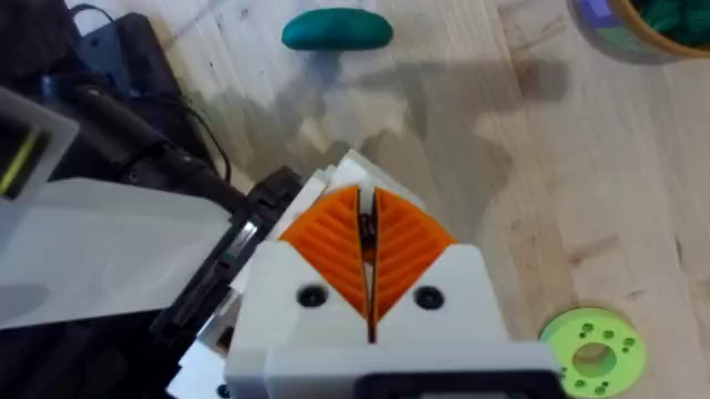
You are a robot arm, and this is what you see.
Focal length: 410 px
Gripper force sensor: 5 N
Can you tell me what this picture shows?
A robot gripper with ridged fingers is held over a light wooden table with a few objects on it.
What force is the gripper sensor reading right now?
5 N
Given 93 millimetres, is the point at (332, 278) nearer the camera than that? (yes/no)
no
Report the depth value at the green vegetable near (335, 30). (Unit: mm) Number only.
325
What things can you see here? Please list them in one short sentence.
I can see a white and orange gripper, a dark green elongated object, a lime green disc with holes, part of a round container, a black cable and a wooden tabletop.
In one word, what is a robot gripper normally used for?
Grasping
